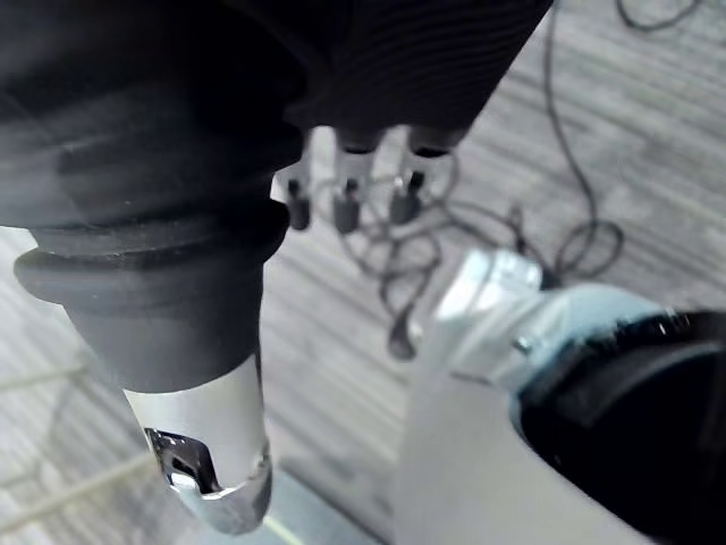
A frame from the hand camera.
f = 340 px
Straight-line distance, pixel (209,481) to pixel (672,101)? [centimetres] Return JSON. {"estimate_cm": 68.5}
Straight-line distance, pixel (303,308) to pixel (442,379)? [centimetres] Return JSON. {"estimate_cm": 44.8}
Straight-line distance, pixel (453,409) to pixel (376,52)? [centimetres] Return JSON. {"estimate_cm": 21.3}
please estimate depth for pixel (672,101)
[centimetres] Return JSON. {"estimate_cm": 46.7}
